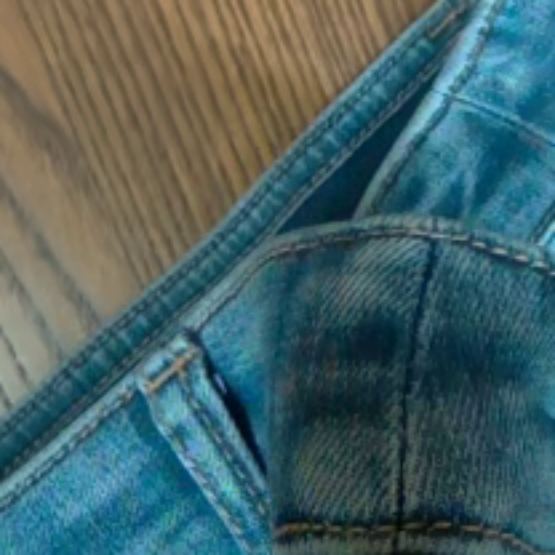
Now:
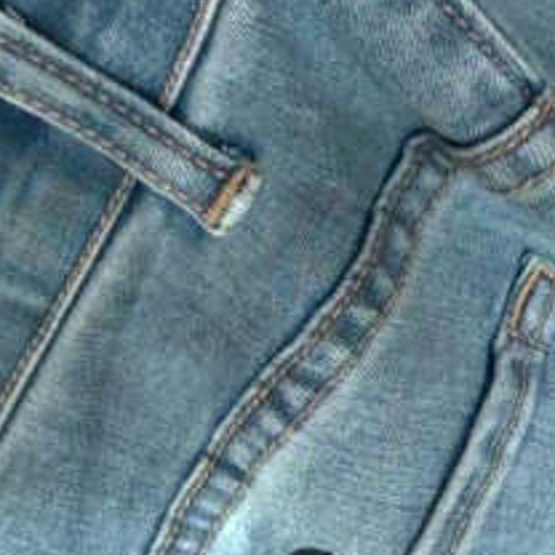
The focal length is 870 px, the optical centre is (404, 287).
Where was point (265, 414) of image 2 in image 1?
out of view
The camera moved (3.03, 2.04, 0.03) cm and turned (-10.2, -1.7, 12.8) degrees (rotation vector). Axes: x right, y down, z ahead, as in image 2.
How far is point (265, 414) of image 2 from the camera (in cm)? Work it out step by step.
Match in image 1: out of view, so can't triangulate
Depth ≈ 17.1 cm
